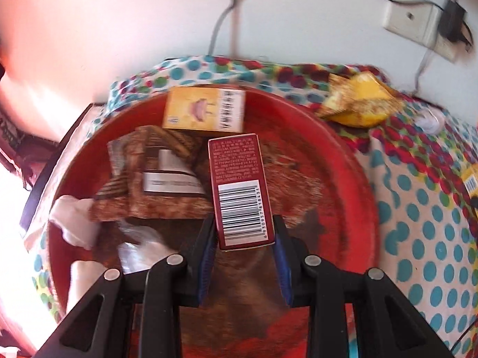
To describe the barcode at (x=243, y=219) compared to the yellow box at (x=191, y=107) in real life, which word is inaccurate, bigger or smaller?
bigger

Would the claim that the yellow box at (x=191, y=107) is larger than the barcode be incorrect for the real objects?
no

